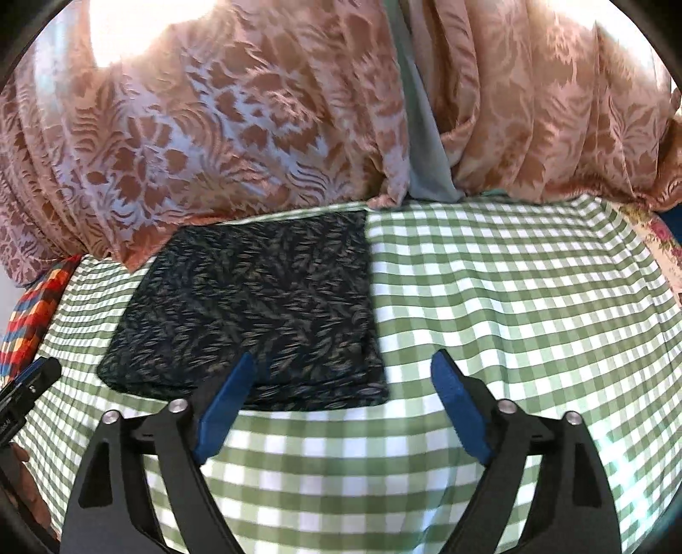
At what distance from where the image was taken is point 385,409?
0.585ft

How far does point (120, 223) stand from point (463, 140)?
0.560 m

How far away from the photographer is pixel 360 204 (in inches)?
14.69

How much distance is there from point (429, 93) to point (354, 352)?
0.289 metres

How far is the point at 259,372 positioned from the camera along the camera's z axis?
0.169 m

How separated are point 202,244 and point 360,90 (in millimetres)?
254

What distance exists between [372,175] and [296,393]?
0.958ft

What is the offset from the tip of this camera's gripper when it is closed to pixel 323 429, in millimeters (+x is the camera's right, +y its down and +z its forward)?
(-14, 70, 45)

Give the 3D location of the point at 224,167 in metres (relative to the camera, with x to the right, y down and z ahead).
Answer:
(-0.181, -0.185, 0.352)

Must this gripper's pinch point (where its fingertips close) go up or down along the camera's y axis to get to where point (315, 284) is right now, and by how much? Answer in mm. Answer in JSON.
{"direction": "up", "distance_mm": 38}

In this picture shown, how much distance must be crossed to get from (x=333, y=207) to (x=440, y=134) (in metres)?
0.188

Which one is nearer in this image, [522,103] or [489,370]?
[489,370]

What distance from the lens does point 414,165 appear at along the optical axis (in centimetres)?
29.4

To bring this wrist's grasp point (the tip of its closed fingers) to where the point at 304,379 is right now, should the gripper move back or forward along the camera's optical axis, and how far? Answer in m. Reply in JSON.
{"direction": "forward", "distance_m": 0.035}

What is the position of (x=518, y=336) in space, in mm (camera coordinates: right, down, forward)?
(168, 47, 202)

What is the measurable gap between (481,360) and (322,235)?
0.186 m

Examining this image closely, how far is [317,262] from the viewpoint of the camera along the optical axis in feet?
0.805

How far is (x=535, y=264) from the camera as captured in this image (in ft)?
0.831

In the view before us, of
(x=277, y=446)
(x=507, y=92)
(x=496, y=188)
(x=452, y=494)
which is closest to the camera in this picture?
(x=452, y=494)

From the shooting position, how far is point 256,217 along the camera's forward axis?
1.349 ft

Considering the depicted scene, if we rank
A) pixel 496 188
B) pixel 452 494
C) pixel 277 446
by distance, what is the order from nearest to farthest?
pixel 452 494
pixel 277 446
pixel 496 188

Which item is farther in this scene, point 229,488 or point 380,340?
point 380,340

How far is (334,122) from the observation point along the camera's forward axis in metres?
0.305

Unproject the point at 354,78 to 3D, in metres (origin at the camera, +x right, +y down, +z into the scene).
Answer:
(0.015, -0.222, 0.216)

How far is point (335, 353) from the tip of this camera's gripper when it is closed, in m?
0.044

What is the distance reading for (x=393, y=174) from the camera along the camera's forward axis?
11.59 inches

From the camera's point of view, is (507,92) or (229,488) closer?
(229,488)
